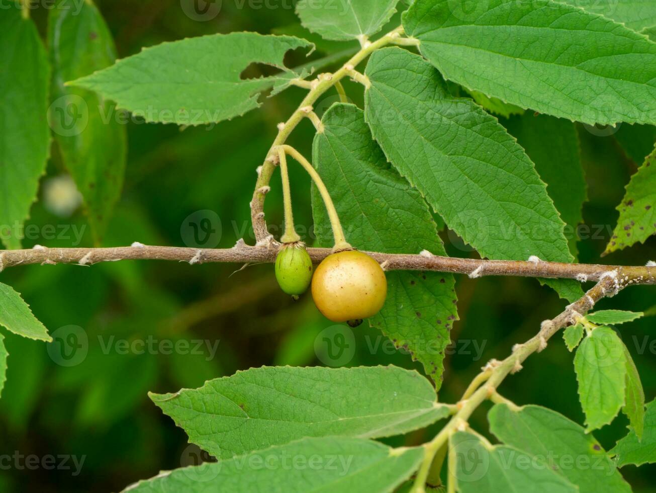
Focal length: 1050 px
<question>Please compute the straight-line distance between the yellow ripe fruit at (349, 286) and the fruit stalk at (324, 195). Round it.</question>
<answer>2 cm</answer>
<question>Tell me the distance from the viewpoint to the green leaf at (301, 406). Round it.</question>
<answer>18 cm</answer>
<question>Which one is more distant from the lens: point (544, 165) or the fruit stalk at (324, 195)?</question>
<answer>point (544, 165)</answer>
